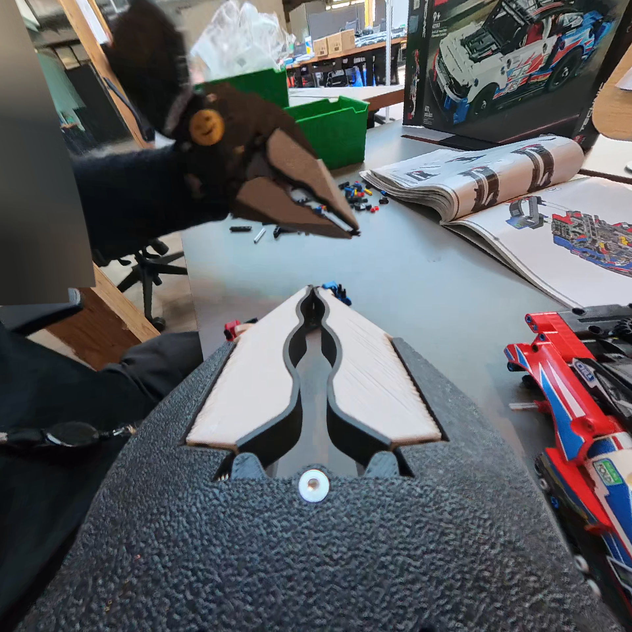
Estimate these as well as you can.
sensor-to-office chair located at (x=147, y=260) distance ... 143.2 cm.
estimated 3D distance, the spot at pixel (x=2, y=518) to the open instruction booklet located at (x=513, y=219) ... 49.7 cm.
point-to-point distance the office chair located at (x=147, y=260)–the spot at pixel (x=56, y=56) ... 641.8 cm.
the spot at pixel (x=270, y=269) rearward offset from the spot at pixel (x=316, y=447) ... 16.9 cm.
viewer distance to the spot at pixel (x=2, y=518) ... 15.6 cm.
